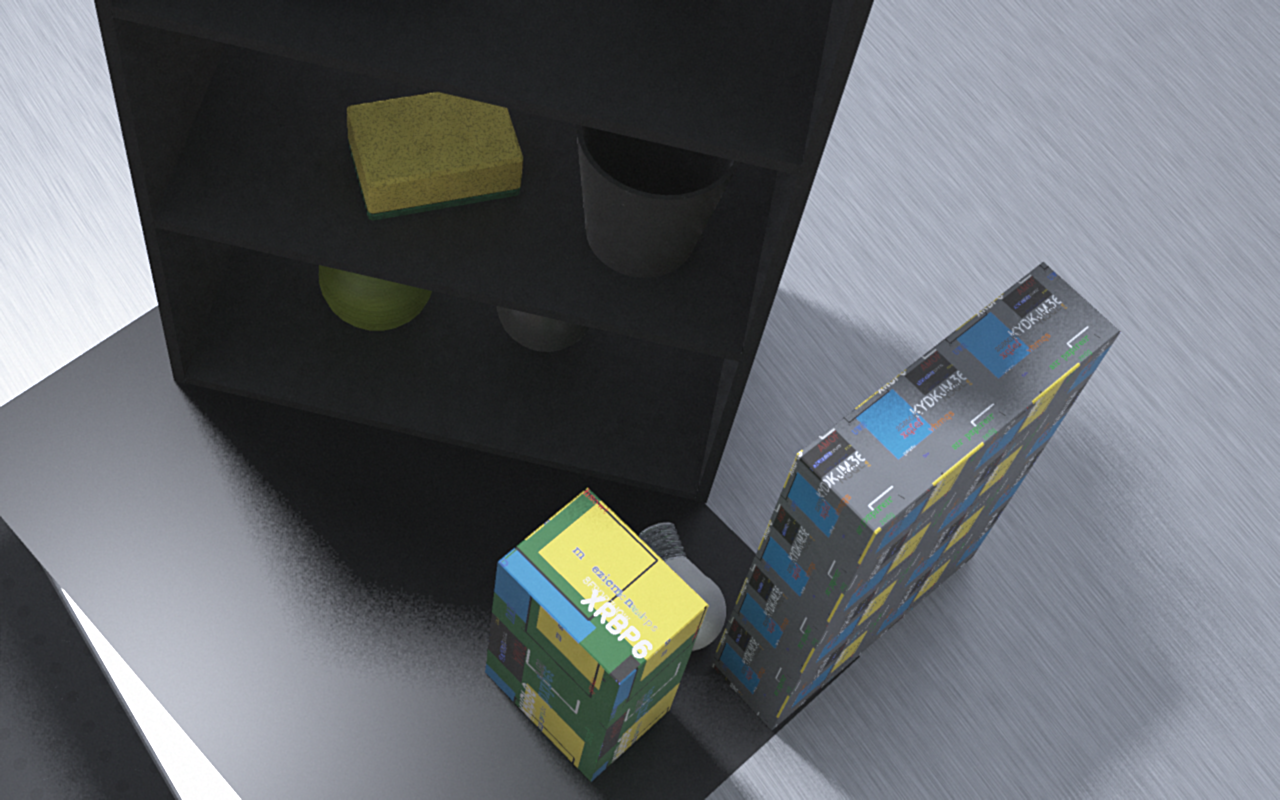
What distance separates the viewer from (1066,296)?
95.2 centimetres

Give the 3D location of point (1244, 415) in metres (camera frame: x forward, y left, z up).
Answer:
(1.269, -0.422, -0.011)

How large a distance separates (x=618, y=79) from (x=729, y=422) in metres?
0.274

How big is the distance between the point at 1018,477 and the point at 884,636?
15.0 cm

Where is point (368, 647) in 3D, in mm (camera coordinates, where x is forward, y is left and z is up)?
(1110, 166, -151)

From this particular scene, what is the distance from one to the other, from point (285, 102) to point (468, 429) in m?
0.243

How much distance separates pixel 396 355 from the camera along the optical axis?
120.4 cm

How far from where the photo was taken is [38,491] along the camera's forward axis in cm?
113.5

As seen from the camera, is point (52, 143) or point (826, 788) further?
point (52, 143)

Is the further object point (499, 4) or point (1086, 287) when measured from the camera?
point (1086, 287)

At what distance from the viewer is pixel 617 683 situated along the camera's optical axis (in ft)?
3.100

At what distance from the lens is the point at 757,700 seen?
1103 mm

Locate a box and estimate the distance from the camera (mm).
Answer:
[906,490], 883 mm

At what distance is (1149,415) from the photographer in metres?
1.260

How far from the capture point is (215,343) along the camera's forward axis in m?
1.192

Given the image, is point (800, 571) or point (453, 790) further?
point (453, 790)

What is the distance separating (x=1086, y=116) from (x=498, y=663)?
64.4cm

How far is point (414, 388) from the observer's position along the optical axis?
1193 mm
